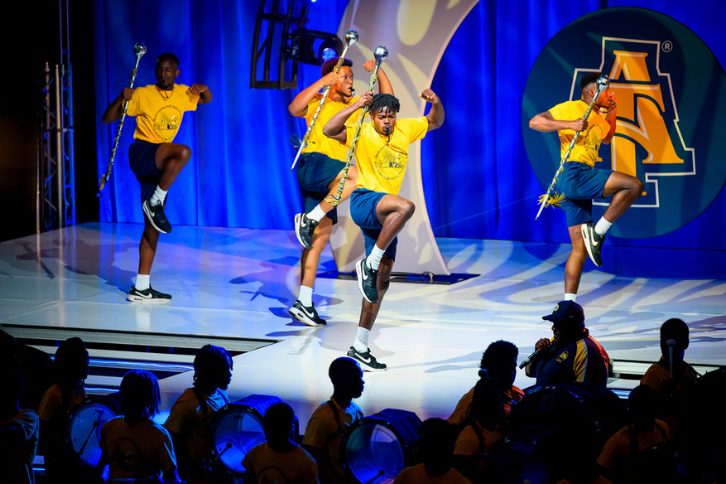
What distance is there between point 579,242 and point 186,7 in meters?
10.9

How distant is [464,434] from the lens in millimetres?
6500

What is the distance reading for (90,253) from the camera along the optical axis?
1905cm

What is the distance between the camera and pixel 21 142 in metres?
21.2

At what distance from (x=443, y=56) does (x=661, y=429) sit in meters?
15.0

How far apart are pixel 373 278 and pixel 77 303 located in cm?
426

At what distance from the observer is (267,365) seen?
10.9m

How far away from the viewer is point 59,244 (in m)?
20.2

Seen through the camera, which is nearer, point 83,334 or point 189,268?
point 83,334

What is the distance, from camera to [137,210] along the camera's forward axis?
79.7ft

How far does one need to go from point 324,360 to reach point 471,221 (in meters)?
10.7

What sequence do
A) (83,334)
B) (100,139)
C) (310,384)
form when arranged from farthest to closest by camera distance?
(100,139)
(83,334)
(310,384)

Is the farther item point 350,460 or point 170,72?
point 170,72

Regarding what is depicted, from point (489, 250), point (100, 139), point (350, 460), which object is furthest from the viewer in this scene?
point (100, 139)

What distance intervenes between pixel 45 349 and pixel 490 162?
1015cm

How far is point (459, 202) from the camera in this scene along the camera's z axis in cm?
2164

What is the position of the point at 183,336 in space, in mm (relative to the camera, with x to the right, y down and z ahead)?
(-1187, 626, 12297)

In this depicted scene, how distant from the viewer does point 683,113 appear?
55.9 feet

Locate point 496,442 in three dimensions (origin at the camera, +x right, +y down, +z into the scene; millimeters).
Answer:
(455, 682, 6348)

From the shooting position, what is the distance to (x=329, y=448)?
686 centimetres

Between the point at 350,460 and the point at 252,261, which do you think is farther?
the point at 252,261

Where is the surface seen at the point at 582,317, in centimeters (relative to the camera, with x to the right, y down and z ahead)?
(100, 34, 845)

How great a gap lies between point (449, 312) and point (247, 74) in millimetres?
9554
